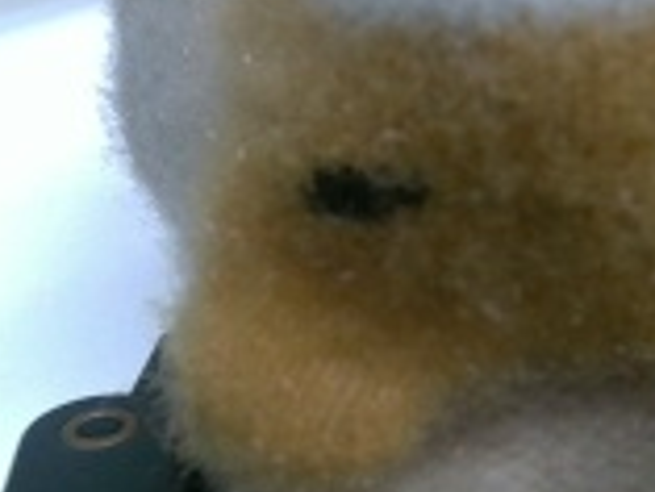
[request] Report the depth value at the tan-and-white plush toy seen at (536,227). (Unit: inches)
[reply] 2.1in from the camera.
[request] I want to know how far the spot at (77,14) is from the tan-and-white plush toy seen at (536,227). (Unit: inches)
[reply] Roughly 8.7in.
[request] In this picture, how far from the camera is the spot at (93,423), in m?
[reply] It's about 0.085m away.
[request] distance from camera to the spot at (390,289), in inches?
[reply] 2.3in, roughly.
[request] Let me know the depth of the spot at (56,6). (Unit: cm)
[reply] I'd say 25.1cm.
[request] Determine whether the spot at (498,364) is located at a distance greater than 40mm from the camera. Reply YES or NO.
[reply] YES.
